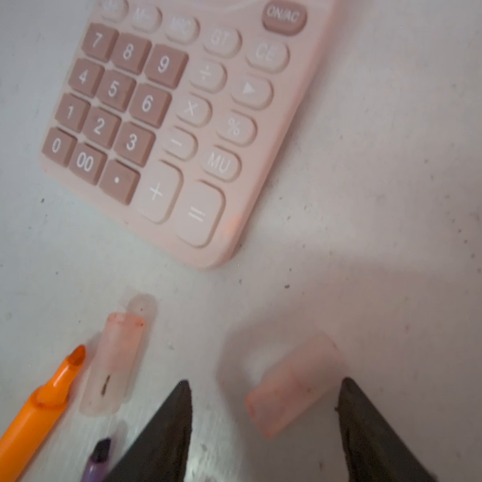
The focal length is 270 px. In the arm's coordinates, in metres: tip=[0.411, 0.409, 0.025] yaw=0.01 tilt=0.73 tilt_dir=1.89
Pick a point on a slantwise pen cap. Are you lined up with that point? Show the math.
Slantwise pen cap: pixel (291, 388)
Where the gripper would land if lowered straight down: (263, 386)
Offset right in the picture ≈ 0.011 m
Offset up in the picture ≈ 0.001 m
Picture right, in the arm's axes = (cos(yaw), sin(yaw)) = (cos(0.01), sin(0.01)) = (1.000, 0.010)
Picture up, in the arm's axes = (-sin(yaw), cos(yaw)) = (-0.010, 1.000)
Move = offset right × picture right + offset up × picture up = 0.011 × (1.000, 0.010) + 0.001 × (-0.010, 1.000) = (0.011, 0.001) m
Goal = tip + move = (0.411, 0.409) + (0.011, 0.001) = (0.422, 0.410) m
Distance to move = √(0.011² + 0.001²) = 0.011 m
Lined up (within 0.02 m)? 0.011 < 0.02, so yes
